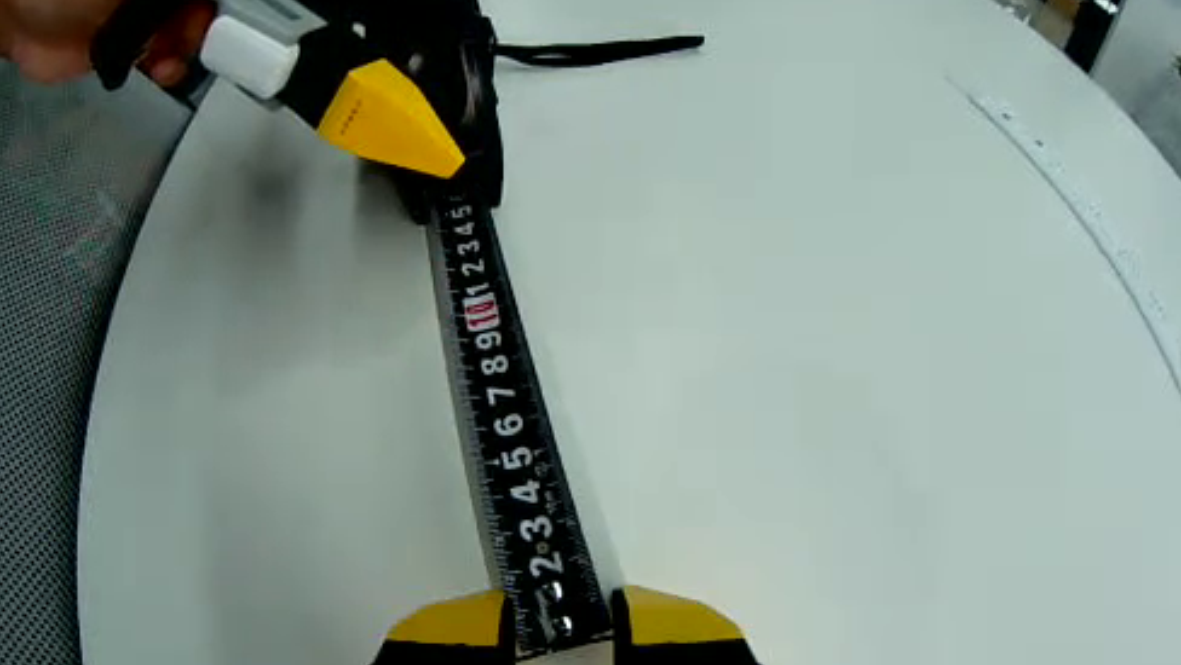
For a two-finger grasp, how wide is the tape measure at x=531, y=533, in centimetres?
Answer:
My estimate is 2.4cm.
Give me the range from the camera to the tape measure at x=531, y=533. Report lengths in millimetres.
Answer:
Depth: 119mm.
